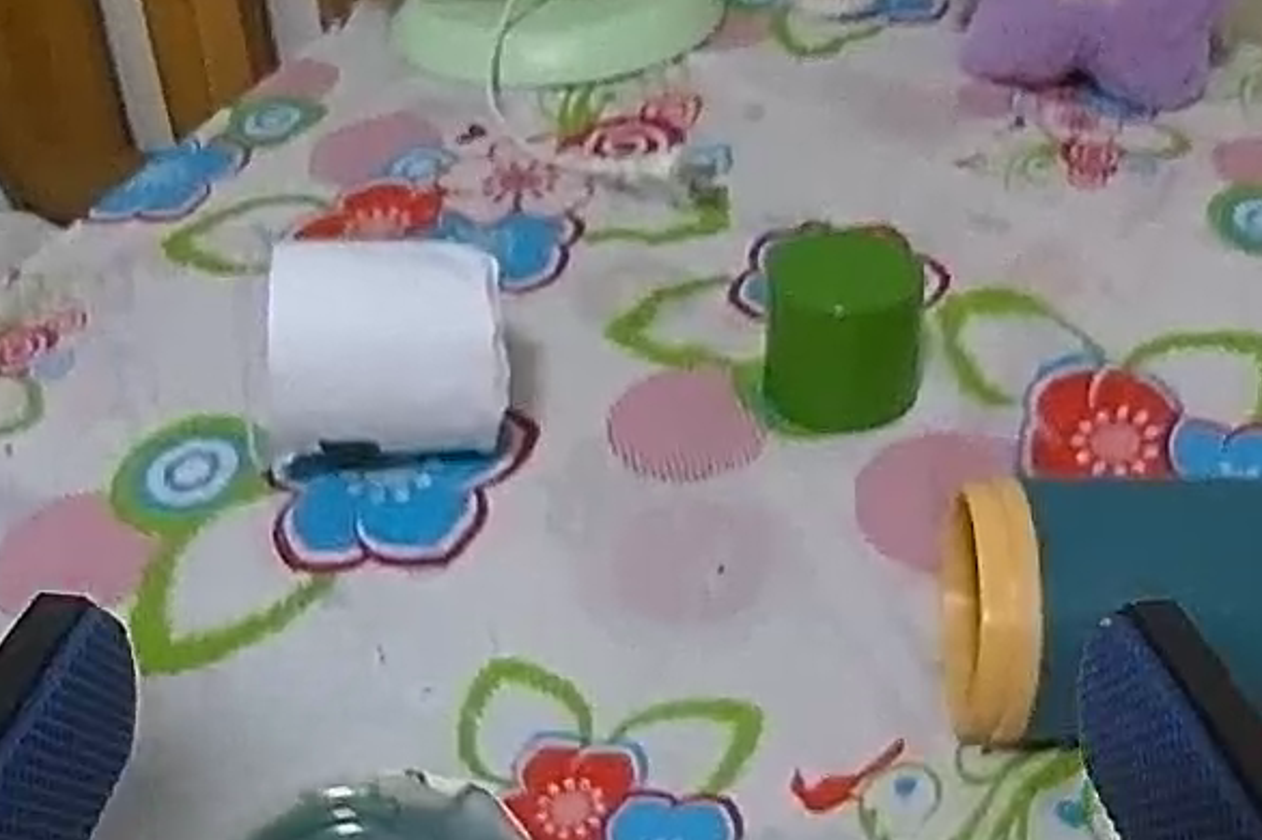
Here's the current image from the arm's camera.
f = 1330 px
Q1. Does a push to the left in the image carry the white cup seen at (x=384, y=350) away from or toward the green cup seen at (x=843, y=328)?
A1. away from

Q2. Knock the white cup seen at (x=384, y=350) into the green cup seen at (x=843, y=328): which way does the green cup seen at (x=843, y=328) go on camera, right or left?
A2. right

